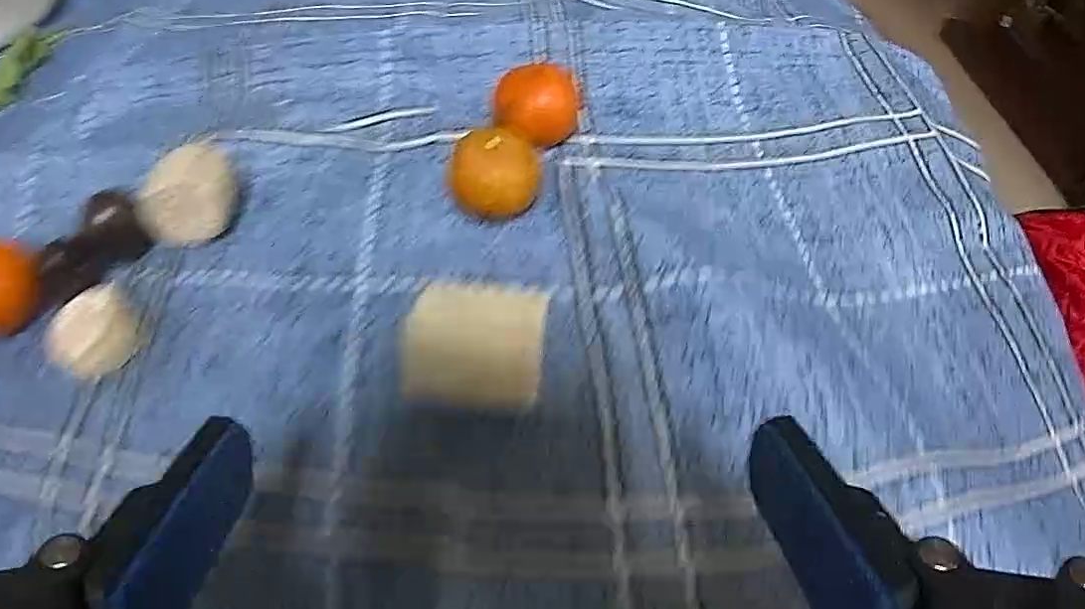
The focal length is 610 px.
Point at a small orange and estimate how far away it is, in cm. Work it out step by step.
Location: (535, 101)
Opposite edges: (493, 105), (579, 105)
Size in pixels = 579 - 493 = 86 px
Actual size ~ 3.3 cm
Depth = focal length * actual size / size in pixels = 610 * 3.3 / 86 = 23.4 cm
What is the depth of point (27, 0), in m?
0.326
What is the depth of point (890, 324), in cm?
17.4
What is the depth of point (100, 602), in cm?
5.5
